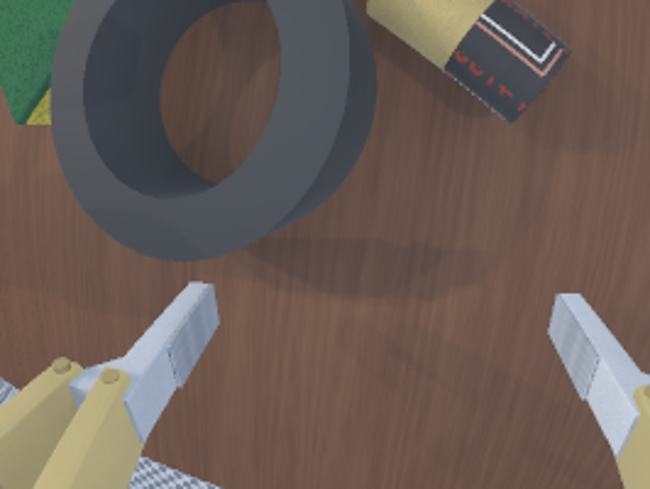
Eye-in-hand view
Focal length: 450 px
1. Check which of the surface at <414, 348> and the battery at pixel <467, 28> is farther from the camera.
surface at <414, 348>
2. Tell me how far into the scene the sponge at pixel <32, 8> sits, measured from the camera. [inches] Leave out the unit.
5.9
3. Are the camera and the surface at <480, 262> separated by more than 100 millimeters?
Yes.
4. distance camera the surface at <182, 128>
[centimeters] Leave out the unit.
17.9
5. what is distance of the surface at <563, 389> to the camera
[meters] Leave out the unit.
0.160
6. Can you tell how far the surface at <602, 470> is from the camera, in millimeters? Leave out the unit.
163
